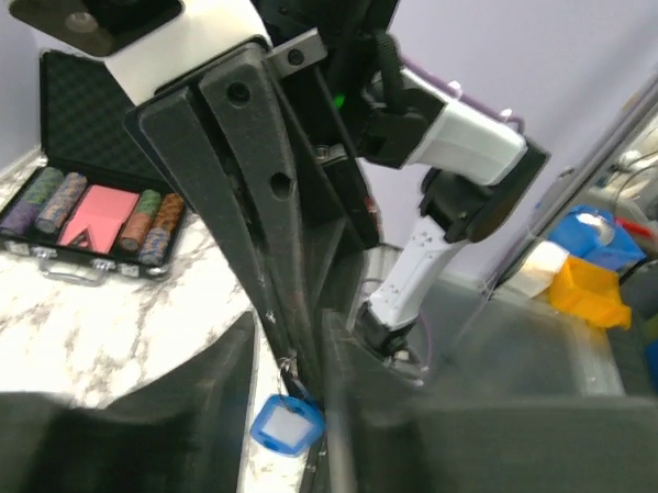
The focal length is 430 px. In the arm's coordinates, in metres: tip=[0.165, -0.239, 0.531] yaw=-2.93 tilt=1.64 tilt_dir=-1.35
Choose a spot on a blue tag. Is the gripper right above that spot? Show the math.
Blue tag: pixel (288, 425)
Spot straight below the gripper: (291, 322)
Error right in the picture ≈ 0.005 m
Error up in the picture ≈ -0.025 m
Picture right, in the arm's axes = (cos(yaw), sin(yaw)) = (cos(-2.93), sin(-2.93)) = (-0.978, -0.210)
Picture up, in the arm's axes = (-sin(yaw), cos(yaw)) = (0.210, -0.978)
Move = error right · picture right + error up · picture up = 0.005 · (-0.978, -0.210) + (-0.025) · (0.210, -0.978) = (-0.010, 0.023) m
Goal = tip + move = (0.165, -0.239) + (-0.010, 0.023) = (0.155, -0.216) m
Distance to move = √((-0.010)² + 0.023²) = 0.025 m
Lined up (within 0.02 m)? 0.025 ≥ 0.02, so no
